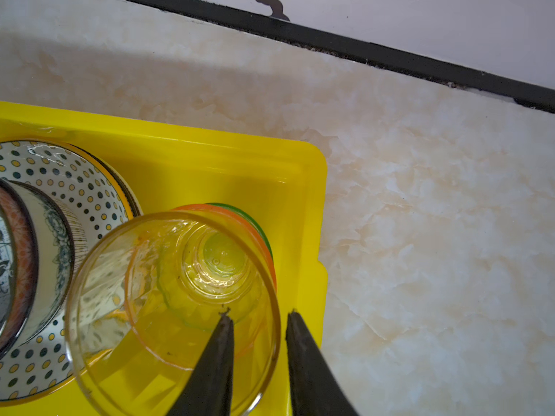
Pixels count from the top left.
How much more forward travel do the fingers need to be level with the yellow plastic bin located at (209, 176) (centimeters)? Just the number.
18.2
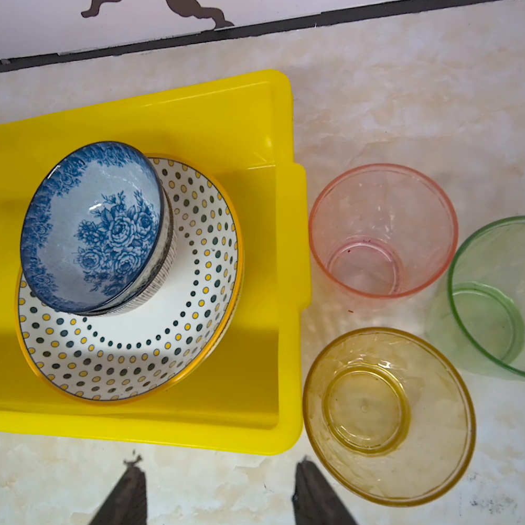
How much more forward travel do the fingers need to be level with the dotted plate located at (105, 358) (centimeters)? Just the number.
17.6
